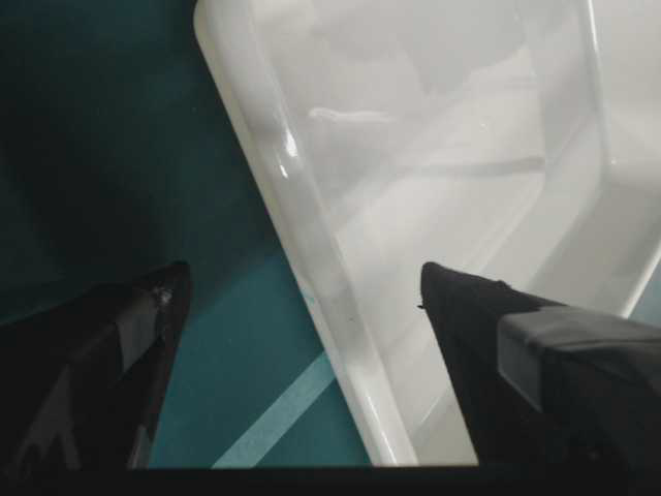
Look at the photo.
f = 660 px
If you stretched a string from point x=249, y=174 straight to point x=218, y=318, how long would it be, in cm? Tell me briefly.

The distance is about 3.8 centimeters.

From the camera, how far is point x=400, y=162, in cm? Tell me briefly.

Somewhere near 21.7 centimeters.

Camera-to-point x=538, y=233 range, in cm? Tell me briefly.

Maybe 29.8 centimeters.

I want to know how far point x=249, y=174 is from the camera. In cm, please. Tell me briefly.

Roughly 17.0 centimeters from the viewpoint.

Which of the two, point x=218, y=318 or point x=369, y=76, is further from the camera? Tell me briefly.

Point x=369, y=76, it's more distant.

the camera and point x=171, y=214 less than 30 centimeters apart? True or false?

True.

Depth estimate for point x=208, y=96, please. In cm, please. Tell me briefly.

Around 15.8 centimeters.

